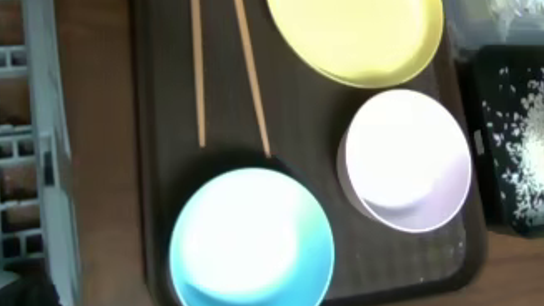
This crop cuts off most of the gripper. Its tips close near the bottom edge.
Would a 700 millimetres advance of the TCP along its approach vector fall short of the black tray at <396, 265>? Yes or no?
No.
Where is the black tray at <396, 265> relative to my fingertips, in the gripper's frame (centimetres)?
7.6 centimetres right, 26.0 centimetres down and 29.1 centimetres forward.
